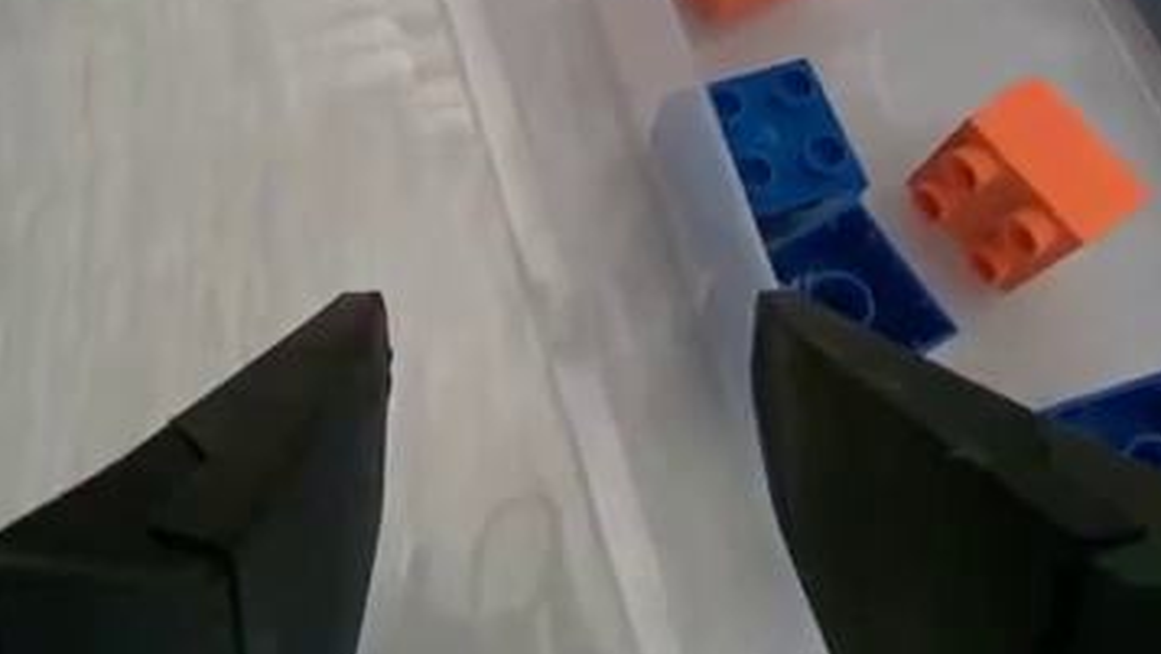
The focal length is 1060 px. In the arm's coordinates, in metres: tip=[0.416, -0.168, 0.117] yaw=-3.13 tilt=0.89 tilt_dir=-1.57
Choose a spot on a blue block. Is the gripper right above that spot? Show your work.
Blue block: at (1156, 418)
Spot straight below the gripper: (500, 560)
Error right in the picture ≈ 0.120 m
Error up in the picture ≈ 0.021 m
Picture right, in the arm's axes = (cos(yaw), sin(yaw)) = (cos(-3.13), sin(-3.13)) = (-1.000, -0.012)
Picture up, in the arm's axes = (-sin(yaw), cos(yaw)) = (0.012, -1.000)
Move = error right × picture right + error up × picture up = 0.120 × (-1.000, -0.012) + 0.021 × (0.012, -1.000) = (-0.120, -0.022) m
Goal = tip + move = (0.416, -0.168) + (-0.120, -0.022) = (0.296, -0.190) m
Length of the move = √((-0.120)² + (-0.022)²) = 0.122 m
Lined up (within 0.02 m)? 0.122 ≥ 0.02, so no
